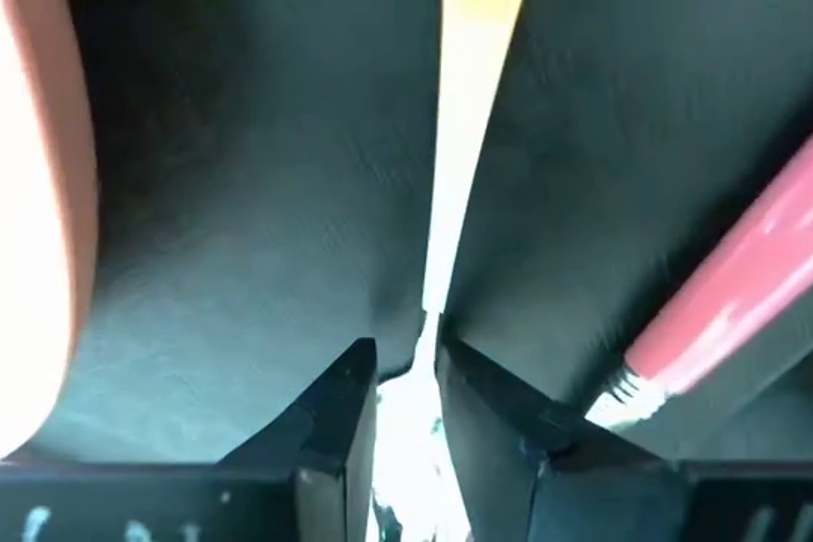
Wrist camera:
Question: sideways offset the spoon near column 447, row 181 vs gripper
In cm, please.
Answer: Right by 0.4 centimetres

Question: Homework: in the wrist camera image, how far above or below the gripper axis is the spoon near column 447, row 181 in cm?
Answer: Up by 4.1 centimetres

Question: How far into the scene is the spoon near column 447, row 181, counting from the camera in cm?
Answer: 9.1 centimetres

